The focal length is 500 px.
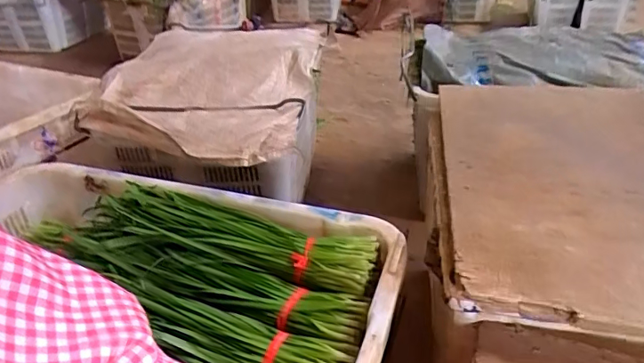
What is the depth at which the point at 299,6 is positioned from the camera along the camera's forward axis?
2.433 m

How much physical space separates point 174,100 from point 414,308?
2.284 ft

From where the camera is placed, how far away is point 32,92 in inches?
54.56

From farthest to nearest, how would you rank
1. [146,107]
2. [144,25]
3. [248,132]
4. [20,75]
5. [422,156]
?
[144,25], [20,75], [422,156], [146,107], [248,132]

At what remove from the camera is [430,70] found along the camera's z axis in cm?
116.4

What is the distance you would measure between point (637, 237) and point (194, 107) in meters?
0.810

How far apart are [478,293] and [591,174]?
0.319m

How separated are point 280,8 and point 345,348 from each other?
2.233 m

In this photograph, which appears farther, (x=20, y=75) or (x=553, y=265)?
(x=20, y=75)

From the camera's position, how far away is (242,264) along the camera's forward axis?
67.0cm

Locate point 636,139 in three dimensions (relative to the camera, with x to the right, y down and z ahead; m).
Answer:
(0.473, -0.064, 0.754)

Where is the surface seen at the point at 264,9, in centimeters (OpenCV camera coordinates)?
(-28.5, -85.6, 249.3)

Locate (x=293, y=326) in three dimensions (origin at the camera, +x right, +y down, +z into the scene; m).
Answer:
(-0.034, 0.170, 0.590)

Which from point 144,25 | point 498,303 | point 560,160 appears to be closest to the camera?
point 498,303

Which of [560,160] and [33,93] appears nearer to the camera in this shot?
[560,160]

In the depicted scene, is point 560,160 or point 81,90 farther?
point 81,90

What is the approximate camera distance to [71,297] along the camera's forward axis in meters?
0.269

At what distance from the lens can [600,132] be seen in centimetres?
74.9

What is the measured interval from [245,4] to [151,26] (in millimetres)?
432

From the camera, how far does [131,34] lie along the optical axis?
7.283 feet

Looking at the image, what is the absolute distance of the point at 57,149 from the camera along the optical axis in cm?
111.9

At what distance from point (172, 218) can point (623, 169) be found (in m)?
0.625

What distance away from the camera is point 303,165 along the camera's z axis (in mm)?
1199
